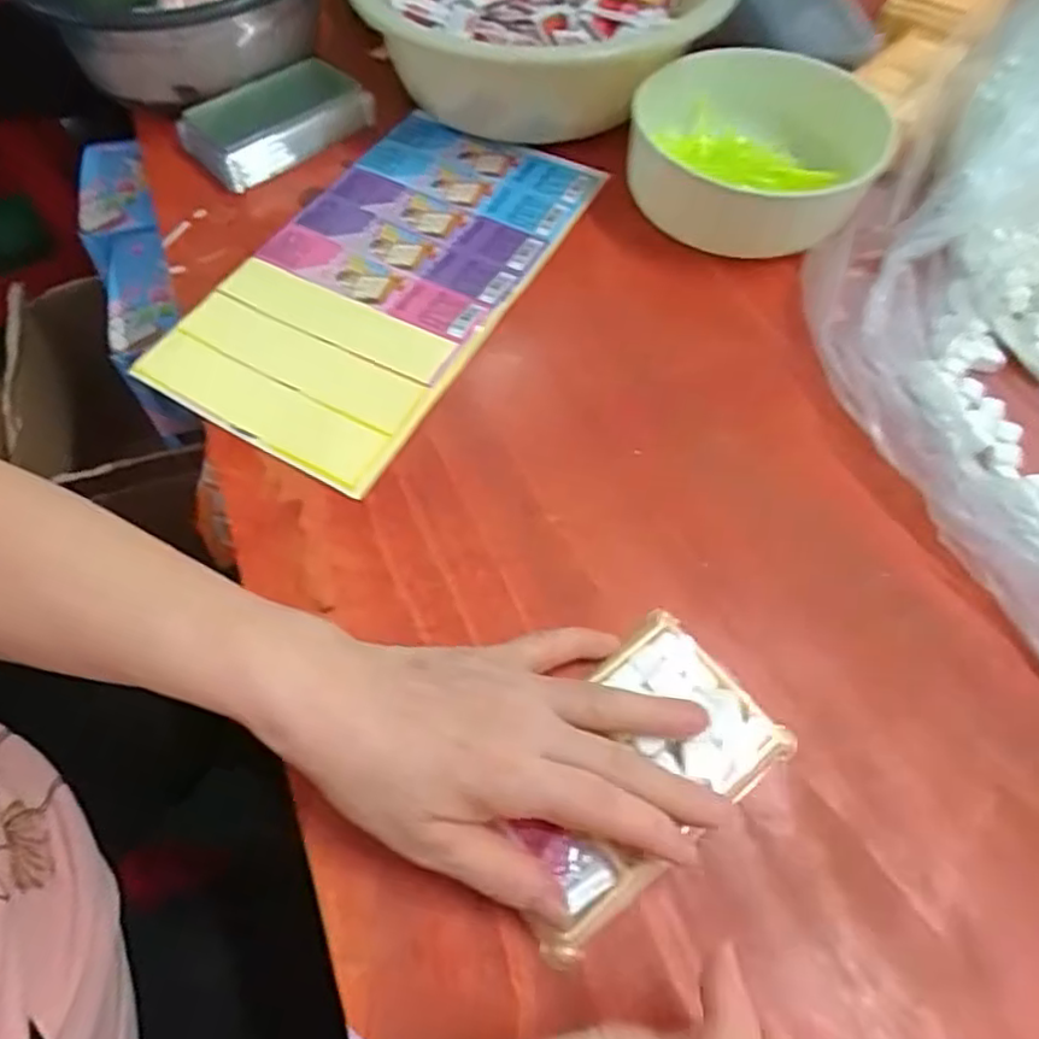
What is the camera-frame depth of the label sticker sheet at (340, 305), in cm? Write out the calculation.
Edge pixels: (132, 375), (605, 176)
True size across the view ≈ 35.2 cm
Size in pixels = √((605 - 132)² + (375 - 176)²) = 513 px
Focal length ≈ 750 px
Distance from the camera = focal length × true size / size in pixels = 750 × 35.2 / 513 = 51.5 cm
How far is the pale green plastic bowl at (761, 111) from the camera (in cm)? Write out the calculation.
Edge pixels: (627, 148), (896, 148)
True size across the view ≈ 18.2 cm
Size in pixels = 896 - 627 = 269 px
Distance from the camera = focal length × true size / size in pixels = 750 × 18.2 / 269 = 50.7 cm
